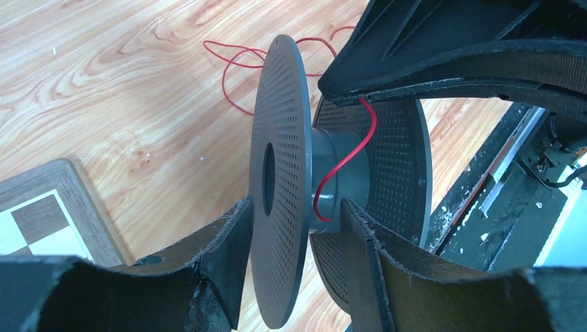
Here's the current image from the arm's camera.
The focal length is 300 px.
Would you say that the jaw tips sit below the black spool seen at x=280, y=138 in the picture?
Yes.
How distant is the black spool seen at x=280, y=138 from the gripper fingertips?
1.6 inches.
